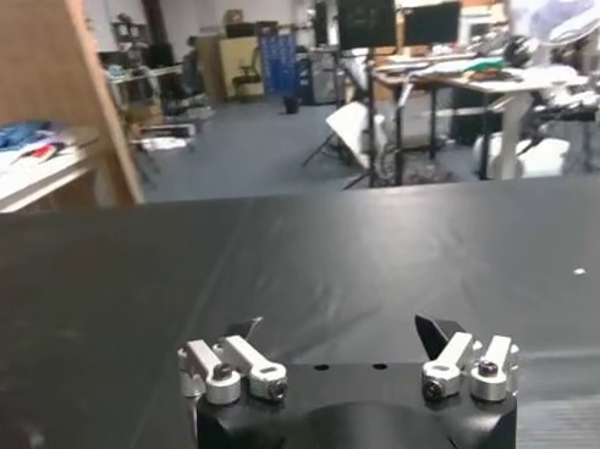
**Can you see whether pixel (258, 79) or pixel (56, 338) is farther from the camera?**
pixel (258, 79)

**I need to know: is pixel (417, 239) nearer the camera than pixel (163, 172) is?**
Yep

**Which of pixel (334, 301) or pixel (53, 86) is the shorter distance from the camera?**
pixel (334, 301)

**How far away from the viewer does pixel (329, 413) sit? Answer in mm. A rough figure will do.**
133

